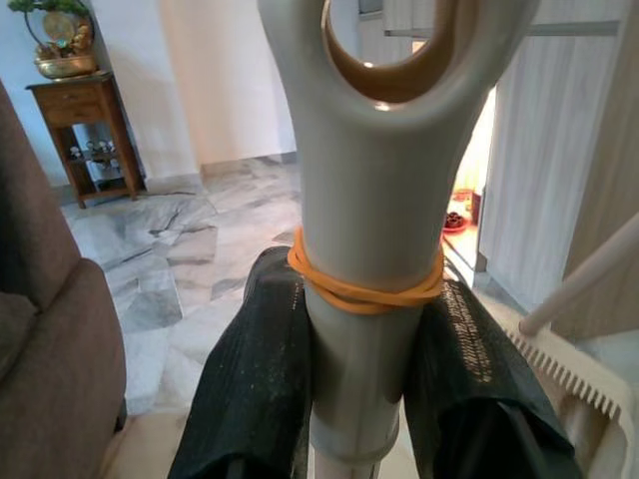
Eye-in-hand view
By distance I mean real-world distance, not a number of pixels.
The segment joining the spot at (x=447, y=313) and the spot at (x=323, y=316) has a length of 2 centimeters.
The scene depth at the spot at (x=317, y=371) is 8 centimeters.
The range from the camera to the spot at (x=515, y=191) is 117 centimeters.
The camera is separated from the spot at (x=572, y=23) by 86 centimeters.
